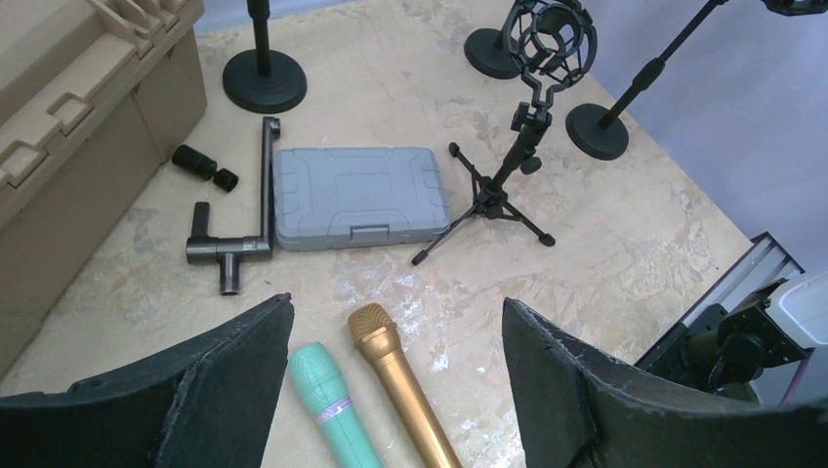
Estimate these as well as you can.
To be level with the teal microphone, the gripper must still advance 79 mm.
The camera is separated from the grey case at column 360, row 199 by 477 mm.
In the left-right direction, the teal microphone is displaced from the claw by 86 mm left.
